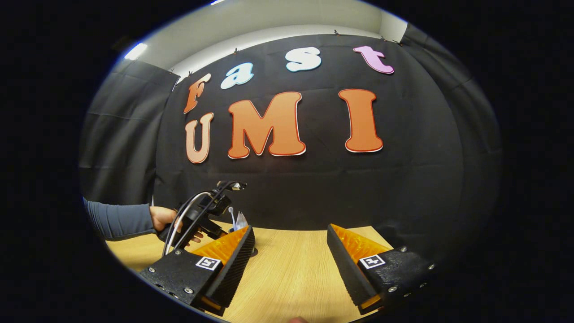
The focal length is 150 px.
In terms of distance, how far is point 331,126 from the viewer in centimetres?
49.3

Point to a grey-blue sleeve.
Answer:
(119, 220)

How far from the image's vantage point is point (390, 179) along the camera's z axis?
17.67 inches

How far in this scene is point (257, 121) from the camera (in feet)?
1.89

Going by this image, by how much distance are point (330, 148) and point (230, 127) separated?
464 millimetres

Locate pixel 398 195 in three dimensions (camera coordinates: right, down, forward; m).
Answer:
(0.441, 0.138, 0.442)

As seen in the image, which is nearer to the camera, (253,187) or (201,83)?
(253,187)

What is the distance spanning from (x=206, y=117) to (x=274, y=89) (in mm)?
426

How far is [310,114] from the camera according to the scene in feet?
1.68

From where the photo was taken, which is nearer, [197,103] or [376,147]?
[376,147]

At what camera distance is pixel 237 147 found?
612 mm

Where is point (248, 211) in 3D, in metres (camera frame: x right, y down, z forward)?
(-0.191, 0.244, 0.628)

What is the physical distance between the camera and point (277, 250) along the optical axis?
40.9 centimetres

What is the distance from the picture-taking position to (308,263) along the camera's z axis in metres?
0.32

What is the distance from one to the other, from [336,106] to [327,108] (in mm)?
36

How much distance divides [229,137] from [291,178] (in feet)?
1.19

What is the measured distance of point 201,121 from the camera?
2.265 feet

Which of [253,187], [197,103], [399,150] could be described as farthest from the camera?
[197,103]
